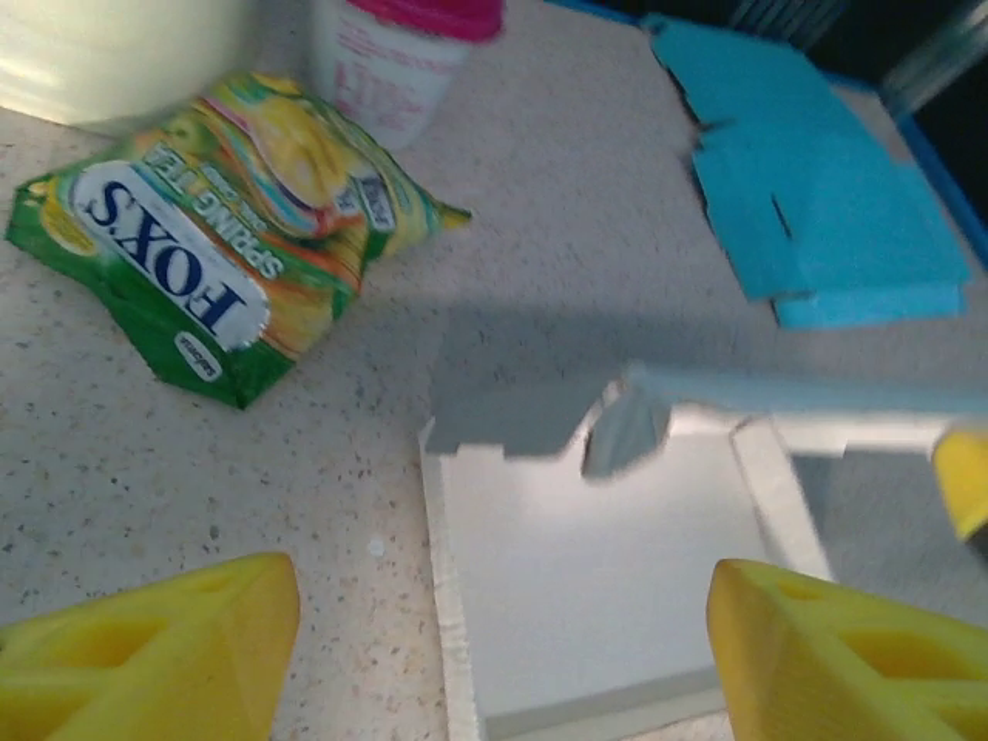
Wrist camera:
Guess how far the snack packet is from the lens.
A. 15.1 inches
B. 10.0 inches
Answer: B. 10.0 inches
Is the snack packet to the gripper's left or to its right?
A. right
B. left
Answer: B. left
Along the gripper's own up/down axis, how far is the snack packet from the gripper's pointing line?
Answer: 0.4 inches up
